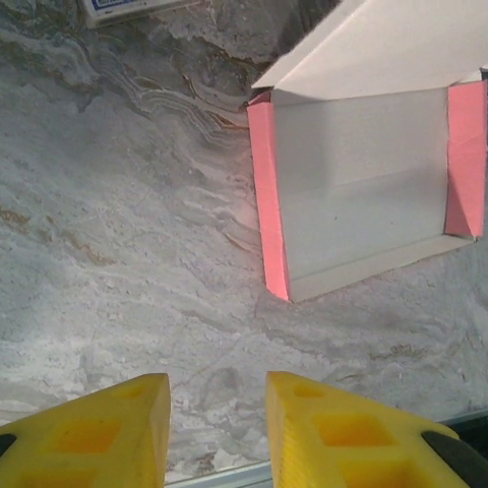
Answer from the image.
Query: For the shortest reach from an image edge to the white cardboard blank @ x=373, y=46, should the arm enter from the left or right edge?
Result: right
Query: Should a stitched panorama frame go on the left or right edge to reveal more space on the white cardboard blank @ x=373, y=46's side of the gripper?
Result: right
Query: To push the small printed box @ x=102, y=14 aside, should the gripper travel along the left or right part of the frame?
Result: left
